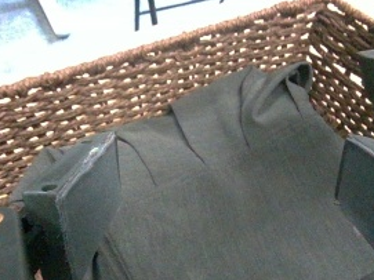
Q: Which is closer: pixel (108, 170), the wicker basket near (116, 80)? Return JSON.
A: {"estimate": "pixel (108, 170)"}
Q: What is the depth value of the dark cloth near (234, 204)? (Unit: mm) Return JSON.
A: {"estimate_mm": 227}
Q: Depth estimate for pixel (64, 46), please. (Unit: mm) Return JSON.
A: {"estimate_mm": 1414}
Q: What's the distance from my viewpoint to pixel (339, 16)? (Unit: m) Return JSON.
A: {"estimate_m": 0.264}
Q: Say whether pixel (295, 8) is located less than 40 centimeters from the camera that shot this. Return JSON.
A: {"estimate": true}
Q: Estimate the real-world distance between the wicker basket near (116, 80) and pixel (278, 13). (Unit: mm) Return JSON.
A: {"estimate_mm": 151}
